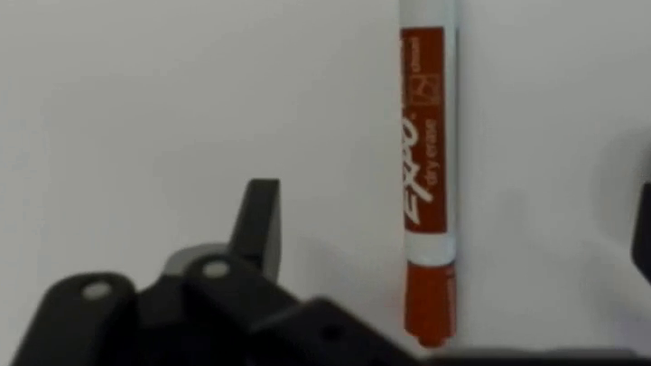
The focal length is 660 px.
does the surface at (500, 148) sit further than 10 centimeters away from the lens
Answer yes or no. yes
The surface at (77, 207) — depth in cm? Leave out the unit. 22.2
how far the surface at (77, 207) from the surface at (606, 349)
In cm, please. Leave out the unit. 19.0
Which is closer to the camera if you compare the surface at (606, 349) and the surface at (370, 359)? surface at (370, 359)
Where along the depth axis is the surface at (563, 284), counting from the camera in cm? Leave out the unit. 23.6
